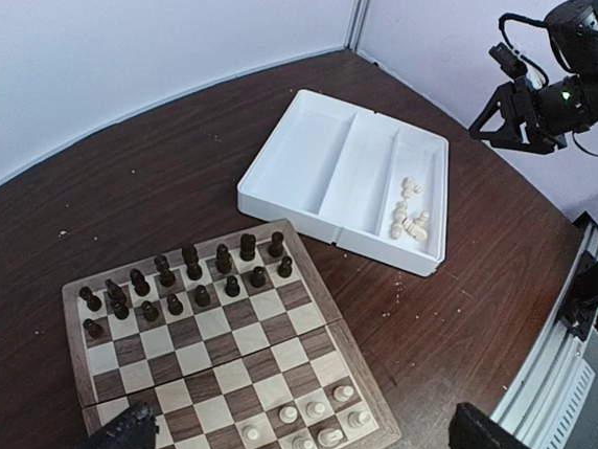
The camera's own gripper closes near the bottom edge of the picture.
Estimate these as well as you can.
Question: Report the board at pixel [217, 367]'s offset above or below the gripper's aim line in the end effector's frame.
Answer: 6.1 inches down

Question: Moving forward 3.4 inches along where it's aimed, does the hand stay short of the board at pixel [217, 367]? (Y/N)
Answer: Y

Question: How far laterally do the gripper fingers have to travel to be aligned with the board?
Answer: 3.3 inches left

